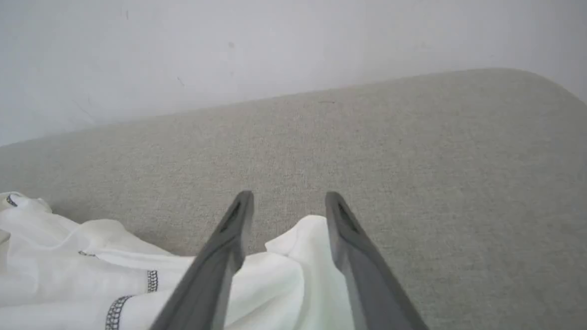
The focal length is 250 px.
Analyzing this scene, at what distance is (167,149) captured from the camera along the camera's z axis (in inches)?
11.68

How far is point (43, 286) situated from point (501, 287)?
0.317m

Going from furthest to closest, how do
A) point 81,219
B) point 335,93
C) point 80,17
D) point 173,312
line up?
point 80,17 > point 335,93 > point 81,219 > point 173,312

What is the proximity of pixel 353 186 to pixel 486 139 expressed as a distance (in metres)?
0.140

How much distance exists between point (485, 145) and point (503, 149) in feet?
0.047

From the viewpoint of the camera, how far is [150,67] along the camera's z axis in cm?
45.6

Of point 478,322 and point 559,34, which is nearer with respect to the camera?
point 478,322

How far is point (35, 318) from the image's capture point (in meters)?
0.135

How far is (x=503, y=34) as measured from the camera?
1.271 feet

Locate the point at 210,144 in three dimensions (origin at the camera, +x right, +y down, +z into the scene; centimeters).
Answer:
(-9.8, -2.4, 28.7)

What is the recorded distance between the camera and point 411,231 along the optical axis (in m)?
0.176

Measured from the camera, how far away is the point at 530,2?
35.1 centimetres

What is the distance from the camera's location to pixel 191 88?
1.603 feet

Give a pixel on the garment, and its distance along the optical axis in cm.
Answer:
(297, 267), 13.8 cm

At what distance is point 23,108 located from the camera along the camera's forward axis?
54.3cm

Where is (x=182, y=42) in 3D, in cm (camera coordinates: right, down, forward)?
(-19.1, -21.2, 42.0)

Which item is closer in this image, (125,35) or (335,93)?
(335,93)

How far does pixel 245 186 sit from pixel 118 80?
1.441 feet
